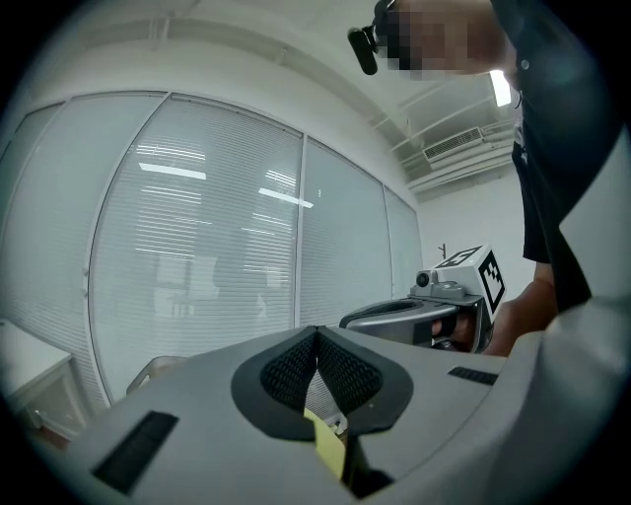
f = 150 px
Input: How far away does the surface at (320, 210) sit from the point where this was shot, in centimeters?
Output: 101.8
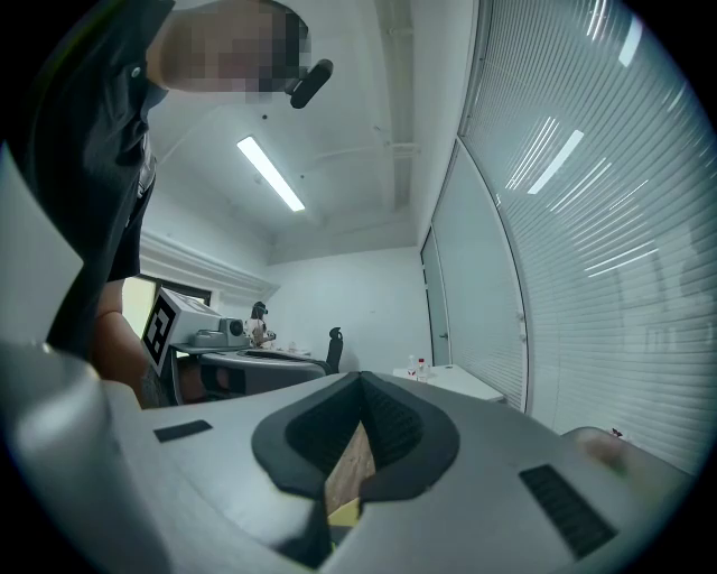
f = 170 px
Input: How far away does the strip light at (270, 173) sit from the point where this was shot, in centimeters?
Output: 154.6
